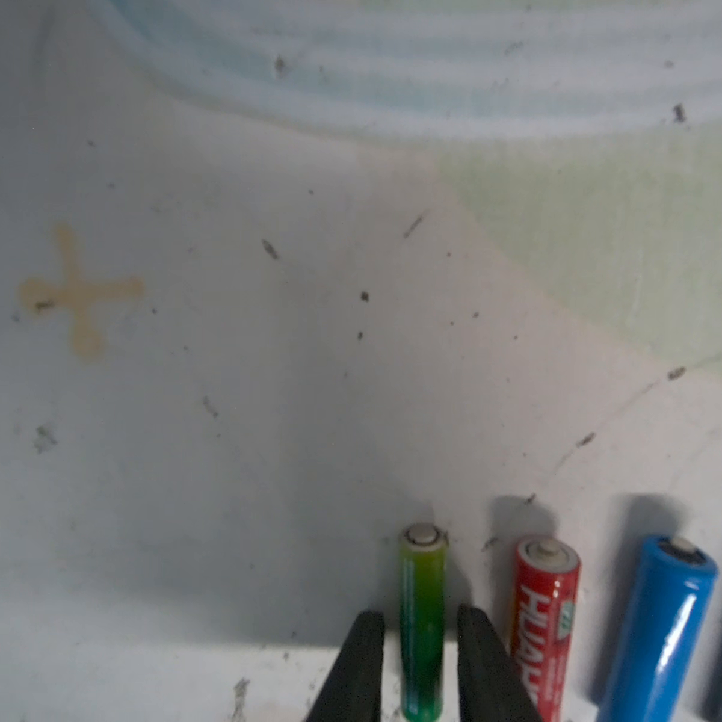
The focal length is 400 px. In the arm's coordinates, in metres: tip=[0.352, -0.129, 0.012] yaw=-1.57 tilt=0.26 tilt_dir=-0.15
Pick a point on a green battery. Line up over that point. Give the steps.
Green battery: pixel (422, 589)
Where the gripper would land: (421, 611)
Gap right in the image ≈ 0.000 m
Gap up in the image ≈ 0.012 m
Image right, in the arm's axes = (cos(yaw), sin(yaw)) = (cos(-1.57), sin(-1.57)) = (0.001, -1.000)
Image up, in the arm's axes = (-sin(yaw), cos(yaw)) = (1.000, 0.001)
Move = gap right × image right + gap up × image up = 0.000 × (0.001, -1.000) + 0.012 × (1.000, 0.001) = (0.012, 0.000) m
Target = tip + move = (0.352, -0.129) + (0.012, 0.000) = (0.364, -0.129) m
Length of the move = √(0.012² + 0.000²) = 0.012 m
Lined up already (within 0.02 m)? 0.012 < 0.02, so yes
